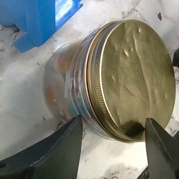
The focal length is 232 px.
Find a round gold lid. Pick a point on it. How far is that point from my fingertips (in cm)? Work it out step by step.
Where the fingertips would meet: pixel (113, 123), depth ~ 14.9 cm
Round gold lid: pixel (130, 78), depth ~ 14.7 cm
Ahead = object depth - fingertip depth = 14.7 - 14.9 = -0.2 cm
Right of the fingertips ~ 1.1 cm
Down from the fingertips ~ -2.8 cm
Distance = sqrt(ahead**2 + right**2 + down**2) = sqrt((-0.2)**2 + 1.1**2 + (-2.8)**2) = 3.0 cm
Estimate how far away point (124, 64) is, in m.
0.144
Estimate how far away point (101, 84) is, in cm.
13.1
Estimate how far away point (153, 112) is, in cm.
16.0
